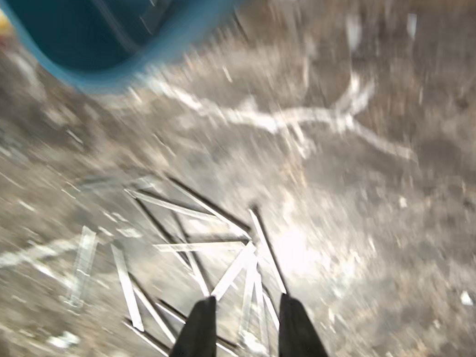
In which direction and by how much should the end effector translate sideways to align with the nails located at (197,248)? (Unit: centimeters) left by 3.5 centimeters
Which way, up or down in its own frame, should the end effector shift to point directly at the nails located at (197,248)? down
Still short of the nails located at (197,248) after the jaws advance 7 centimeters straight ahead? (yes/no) yes
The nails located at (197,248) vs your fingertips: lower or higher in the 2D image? higher
